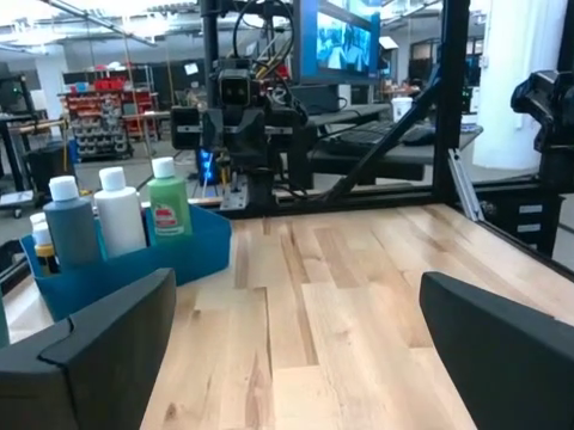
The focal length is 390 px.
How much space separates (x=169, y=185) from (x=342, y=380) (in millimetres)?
304

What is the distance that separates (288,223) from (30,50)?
13.960 feet

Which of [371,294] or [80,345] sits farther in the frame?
[371,294]

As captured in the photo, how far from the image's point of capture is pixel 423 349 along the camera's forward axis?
0.316 m

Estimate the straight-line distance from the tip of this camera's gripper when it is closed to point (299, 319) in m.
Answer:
0.259

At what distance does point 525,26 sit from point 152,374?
11.144 ft

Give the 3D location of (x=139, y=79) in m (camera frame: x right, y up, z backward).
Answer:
(-1.464, 1.343, -3.752)

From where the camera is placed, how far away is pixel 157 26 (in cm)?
369.8

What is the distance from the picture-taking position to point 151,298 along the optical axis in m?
0.086

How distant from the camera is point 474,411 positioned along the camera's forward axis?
87 millimetres

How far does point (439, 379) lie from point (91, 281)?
1.136 feet

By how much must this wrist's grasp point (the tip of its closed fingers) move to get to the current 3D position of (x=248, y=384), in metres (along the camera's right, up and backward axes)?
(-0.033, -0.108, -0.179)

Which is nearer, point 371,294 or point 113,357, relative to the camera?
point 113,357

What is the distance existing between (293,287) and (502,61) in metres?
3.146

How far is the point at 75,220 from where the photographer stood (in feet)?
1.347

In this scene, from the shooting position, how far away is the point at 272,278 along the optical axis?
42.1 centimetres

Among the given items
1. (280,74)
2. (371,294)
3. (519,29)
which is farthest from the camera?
(519,29)

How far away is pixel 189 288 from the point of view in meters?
0.409

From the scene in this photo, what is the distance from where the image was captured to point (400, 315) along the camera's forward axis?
1.166 ft

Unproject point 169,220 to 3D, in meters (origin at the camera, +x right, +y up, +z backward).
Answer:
(-0.146, -0.007, -0.473)

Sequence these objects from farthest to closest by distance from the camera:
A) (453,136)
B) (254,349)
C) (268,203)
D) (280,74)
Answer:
(453,136)
(268,203)
(280,74)
(254,349)

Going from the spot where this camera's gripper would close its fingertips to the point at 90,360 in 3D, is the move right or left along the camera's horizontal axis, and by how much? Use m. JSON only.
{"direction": "left", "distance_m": 0.037}

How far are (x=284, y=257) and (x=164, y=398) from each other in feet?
0.728

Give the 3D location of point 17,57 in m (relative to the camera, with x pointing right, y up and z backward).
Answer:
(-2.603, 1.519, -3.567)

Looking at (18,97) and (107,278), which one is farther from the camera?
(18,97)

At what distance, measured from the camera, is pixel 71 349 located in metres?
0.060

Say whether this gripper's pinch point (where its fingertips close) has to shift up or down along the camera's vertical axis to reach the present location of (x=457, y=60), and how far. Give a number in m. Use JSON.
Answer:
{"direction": "up", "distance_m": 0.281}
